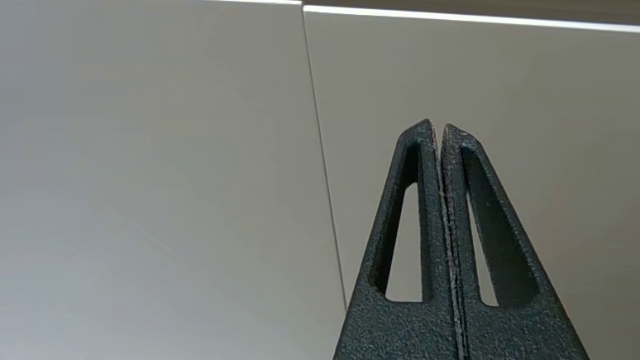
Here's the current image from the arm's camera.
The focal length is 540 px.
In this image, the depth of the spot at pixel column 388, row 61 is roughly 0.294 meters.
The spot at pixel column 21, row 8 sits 0.333 meters from the camera.
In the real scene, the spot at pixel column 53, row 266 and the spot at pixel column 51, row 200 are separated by 0.122 meters, point to point.
